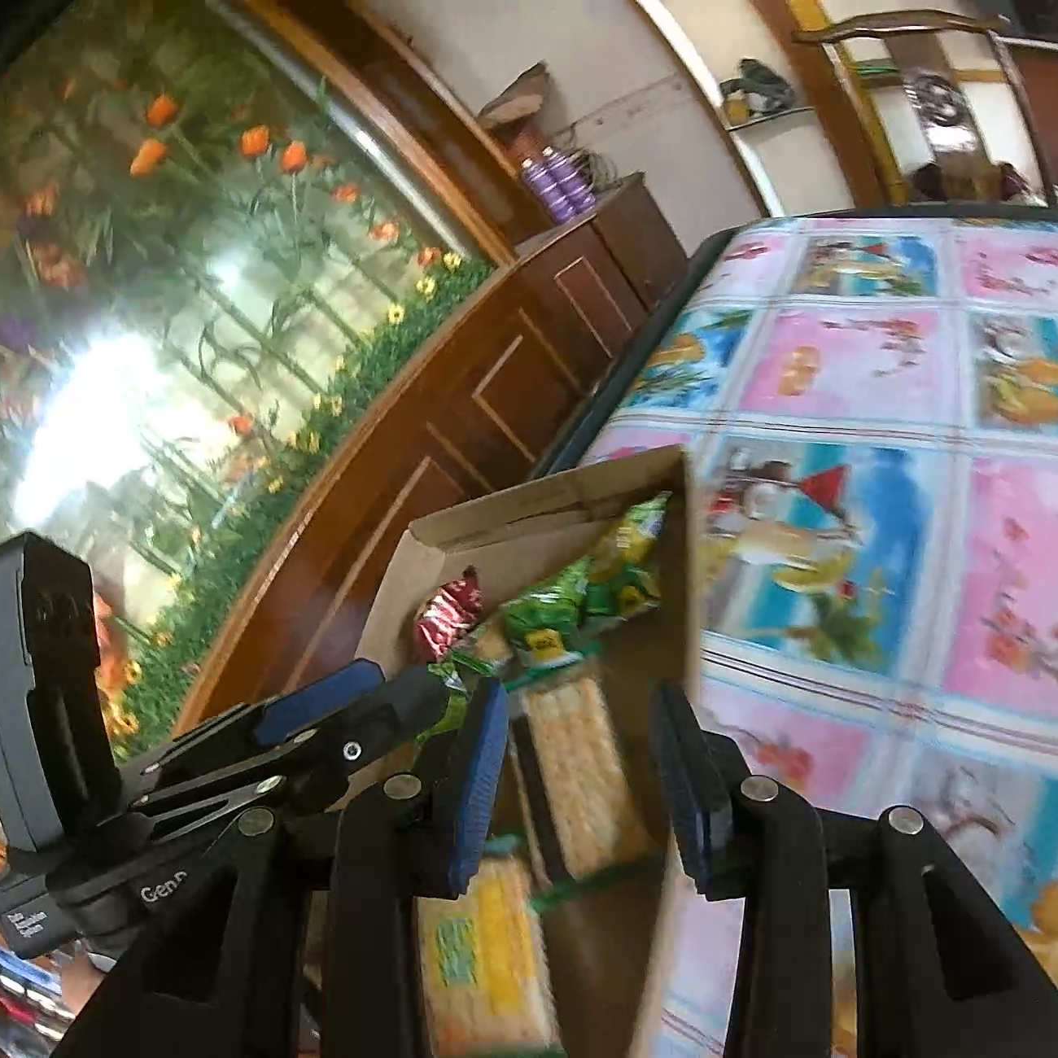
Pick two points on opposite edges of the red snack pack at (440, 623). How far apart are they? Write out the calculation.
Real size ≈ 5.1 cm
Edges: (416, 648), (478, 586)
Size in pixels = sqrt((478 - 416)^2 + (648 - 586)^2) = 88 px
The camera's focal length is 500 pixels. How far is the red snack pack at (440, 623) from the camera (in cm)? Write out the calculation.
Distance = focal length * real size / size in pixels = 500 * 5.1 / 88 = 29.0 cm
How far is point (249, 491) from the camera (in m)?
0.803
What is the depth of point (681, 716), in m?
0.101
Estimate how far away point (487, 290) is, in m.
1.085
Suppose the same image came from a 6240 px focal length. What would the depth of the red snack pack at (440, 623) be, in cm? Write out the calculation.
Distance = focal length * real size / size in pixels = 6240 * 5.1 / 88 = 361.6 cm
